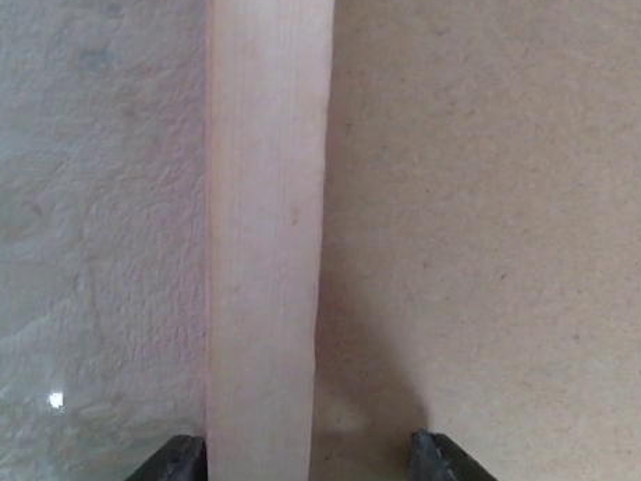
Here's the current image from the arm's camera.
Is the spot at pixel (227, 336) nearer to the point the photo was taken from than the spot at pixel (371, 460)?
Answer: yes
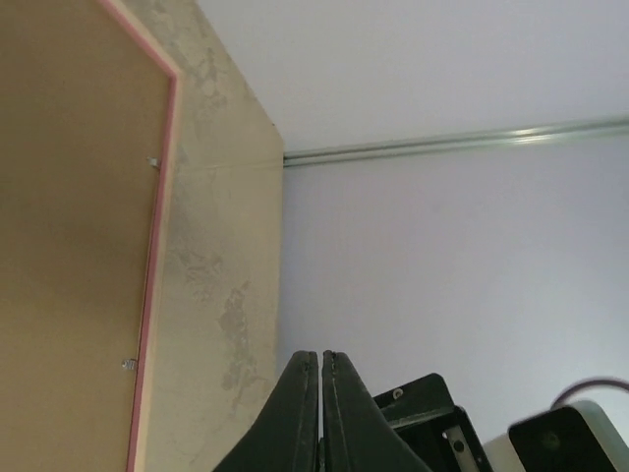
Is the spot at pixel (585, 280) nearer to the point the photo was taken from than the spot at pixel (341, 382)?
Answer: no
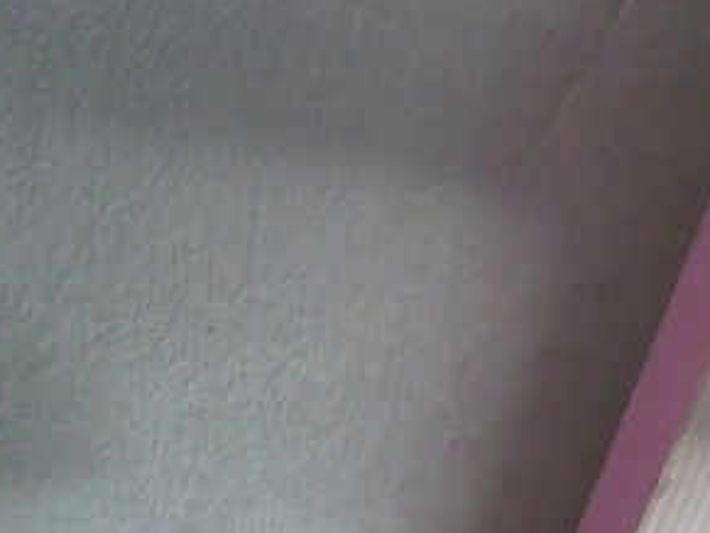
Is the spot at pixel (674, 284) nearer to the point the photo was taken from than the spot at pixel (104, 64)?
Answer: no
